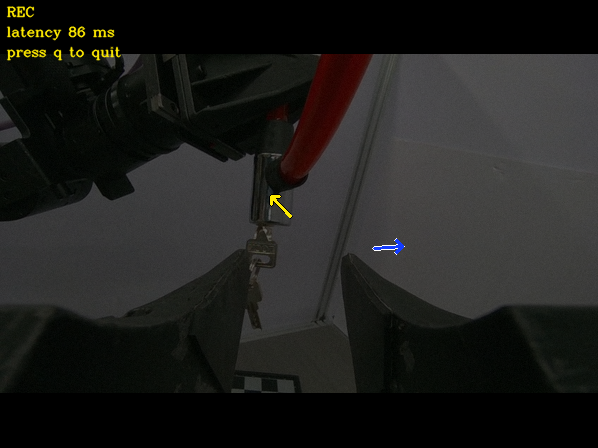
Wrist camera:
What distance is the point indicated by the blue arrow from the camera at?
31.6 inches

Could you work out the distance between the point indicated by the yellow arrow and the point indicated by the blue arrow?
27.5 inches

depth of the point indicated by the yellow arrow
6.6 inches

